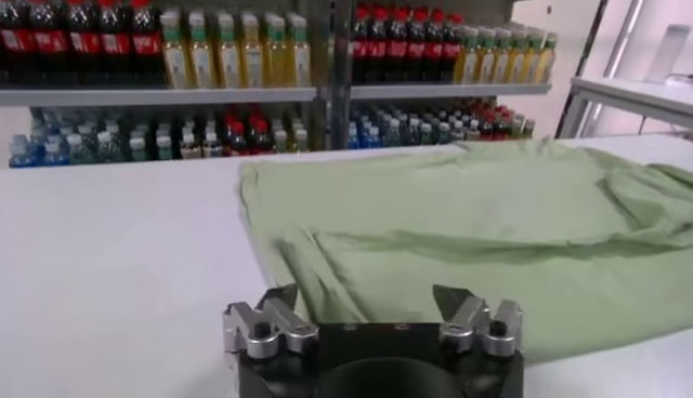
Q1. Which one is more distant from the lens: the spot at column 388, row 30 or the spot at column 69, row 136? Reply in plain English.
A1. Of the pair the spot at column 388, row 30 and the spot at column 69, row 136, the one farther out is the spot at column 388, row 30.

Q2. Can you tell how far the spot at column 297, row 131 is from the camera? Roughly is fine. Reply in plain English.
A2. Seen from the camera, the spot at column 297, row 131 lies at a depth of 1.22m.

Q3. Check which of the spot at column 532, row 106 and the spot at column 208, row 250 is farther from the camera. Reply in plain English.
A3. Comparing the spot at column 532, row 106 with the spot at column 208, row 250, the object at greater depth is the spot at column 532, row 106.

